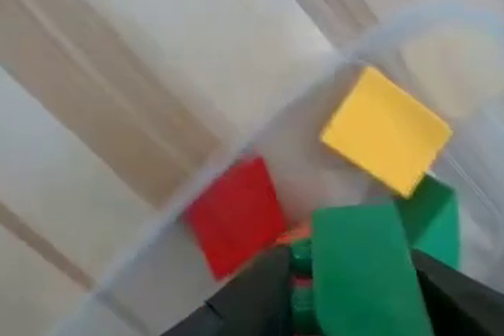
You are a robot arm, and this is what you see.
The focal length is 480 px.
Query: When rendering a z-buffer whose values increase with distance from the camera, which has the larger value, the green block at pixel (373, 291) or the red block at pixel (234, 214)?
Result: the red block
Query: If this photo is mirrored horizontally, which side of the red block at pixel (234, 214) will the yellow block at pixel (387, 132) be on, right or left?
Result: left
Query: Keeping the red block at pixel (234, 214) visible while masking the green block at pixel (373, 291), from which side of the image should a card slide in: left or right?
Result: right
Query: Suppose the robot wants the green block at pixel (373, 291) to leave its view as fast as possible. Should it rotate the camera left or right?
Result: left
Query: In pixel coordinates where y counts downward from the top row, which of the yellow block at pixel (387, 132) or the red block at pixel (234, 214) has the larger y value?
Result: the red block
